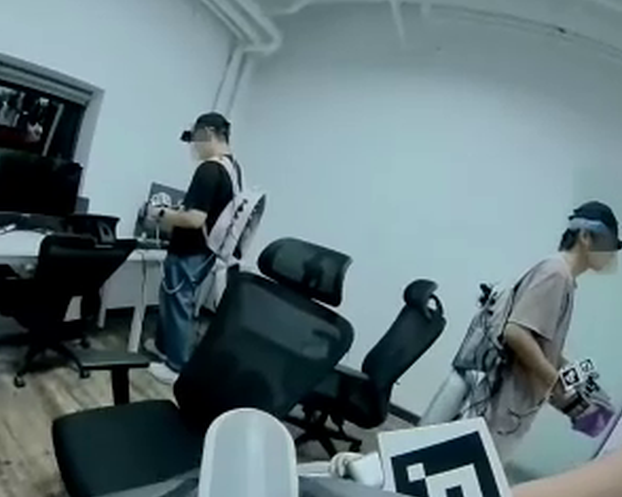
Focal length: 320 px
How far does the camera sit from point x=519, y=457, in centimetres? 197.1cm.
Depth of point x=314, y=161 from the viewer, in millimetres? 2864mm.
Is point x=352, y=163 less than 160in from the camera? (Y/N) Y.
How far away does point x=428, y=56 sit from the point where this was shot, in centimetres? 259.8cm.
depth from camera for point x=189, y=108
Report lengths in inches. 103.6in.
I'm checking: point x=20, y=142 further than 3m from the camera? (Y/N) N.
